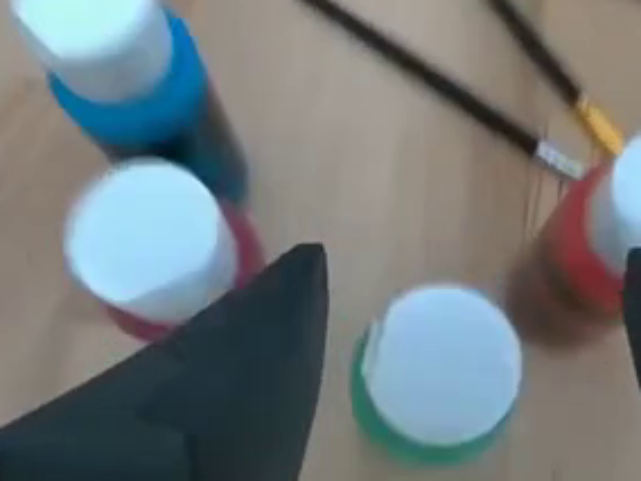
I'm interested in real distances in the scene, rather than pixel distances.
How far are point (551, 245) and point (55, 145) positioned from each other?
167mm

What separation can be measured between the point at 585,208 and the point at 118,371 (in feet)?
0.339

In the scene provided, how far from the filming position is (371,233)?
0.765ft

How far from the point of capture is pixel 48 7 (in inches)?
5.83

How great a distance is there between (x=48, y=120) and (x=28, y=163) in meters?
0.016

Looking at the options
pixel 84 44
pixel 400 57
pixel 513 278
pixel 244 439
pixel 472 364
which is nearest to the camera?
pixel 244 439

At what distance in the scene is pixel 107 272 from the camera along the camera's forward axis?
132mm

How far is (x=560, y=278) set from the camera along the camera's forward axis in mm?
159

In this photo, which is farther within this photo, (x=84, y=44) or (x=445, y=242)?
(x=445, y=242)

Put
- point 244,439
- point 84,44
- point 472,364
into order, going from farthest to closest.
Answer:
point 84,44, point 472,364, point 244,439

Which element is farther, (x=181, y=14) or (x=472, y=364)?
(x=181, y=14)

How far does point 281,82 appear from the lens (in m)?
0.251

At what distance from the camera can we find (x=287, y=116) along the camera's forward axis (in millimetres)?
247

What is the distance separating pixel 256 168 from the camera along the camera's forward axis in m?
0.242

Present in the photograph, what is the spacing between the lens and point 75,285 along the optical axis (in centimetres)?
23.6

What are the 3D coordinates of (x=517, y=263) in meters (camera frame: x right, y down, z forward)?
(0.063, 0.007, 0.226)

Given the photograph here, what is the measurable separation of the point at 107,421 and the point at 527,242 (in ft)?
0.611

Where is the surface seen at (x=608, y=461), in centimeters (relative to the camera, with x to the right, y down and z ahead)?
(8.4, 6.4, 20.8)

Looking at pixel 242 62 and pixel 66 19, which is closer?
pixel 66 19

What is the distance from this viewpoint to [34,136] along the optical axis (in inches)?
9.89

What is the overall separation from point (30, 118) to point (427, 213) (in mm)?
134

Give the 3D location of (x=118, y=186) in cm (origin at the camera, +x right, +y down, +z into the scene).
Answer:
(-3.5, -1.0, 13.6)
